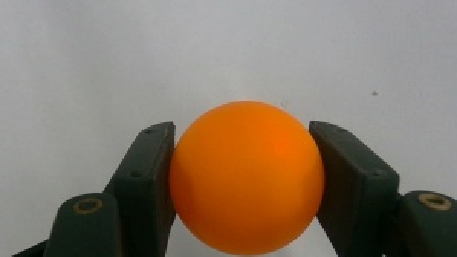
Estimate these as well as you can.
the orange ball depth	3.3 in.
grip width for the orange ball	1.6 in.
